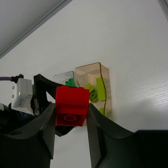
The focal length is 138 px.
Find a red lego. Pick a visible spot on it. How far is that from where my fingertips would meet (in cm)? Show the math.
Where the fingertips would meet: pixel (71, 105), depth ≈ 14.9 cm
Red lego: pixel (71, 102), depth ≈ 12.9 cm
Ahead = object depth − fingertip depth = 12.9 − 14.9 = -2.0 cm
Right of the fingertips ≈ 0.1 cm
Down from the fingertips ≈ -0.5 cm
Straight-line distance = √(ahead² + right² + down²) = √((-2.0)² + 0.1² + (-0.5)²) = 2.1 cm
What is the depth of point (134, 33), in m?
0.373
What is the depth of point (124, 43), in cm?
38.6
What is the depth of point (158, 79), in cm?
32.8
